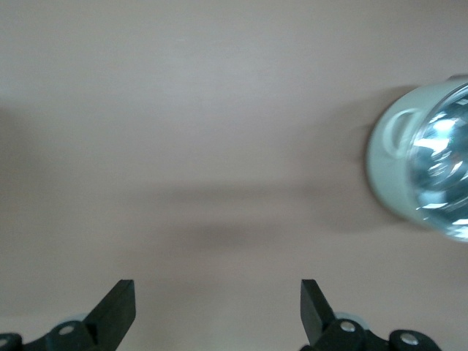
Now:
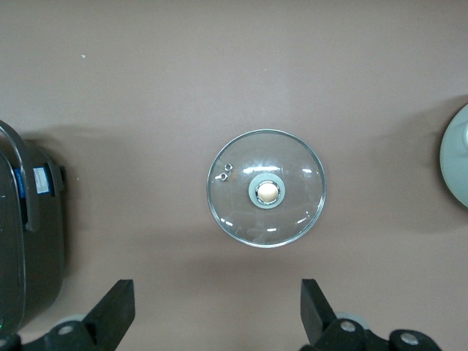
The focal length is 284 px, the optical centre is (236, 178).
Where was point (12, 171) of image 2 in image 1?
out of view
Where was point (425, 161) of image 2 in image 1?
[353, 155]
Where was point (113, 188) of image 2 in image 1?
[2, 166]
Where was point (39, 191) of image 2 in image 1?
out of view
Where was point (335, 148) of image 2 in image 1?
[256, 136]
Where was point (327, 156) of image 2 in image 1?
[248, 143]
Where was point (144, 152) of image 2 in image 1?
[37, 127]
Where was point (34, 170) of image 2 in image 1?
out of view
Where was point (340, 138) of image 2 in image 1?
[263, 125]
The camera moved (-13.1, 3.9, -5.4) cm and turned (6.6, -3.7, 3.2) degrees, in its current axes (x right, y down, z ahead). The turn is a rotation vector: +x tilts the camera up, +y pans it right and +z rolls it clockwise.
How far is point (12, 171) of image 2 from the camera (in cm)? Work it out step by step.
Same point in image 1: out of view, so can't triangulate
Depth ≈ 43.0 cm
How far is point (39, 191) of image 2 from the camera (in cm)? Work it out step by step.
Same point in image 1: out of view, so can't triangulate
Depth ≈ 47.1 cm
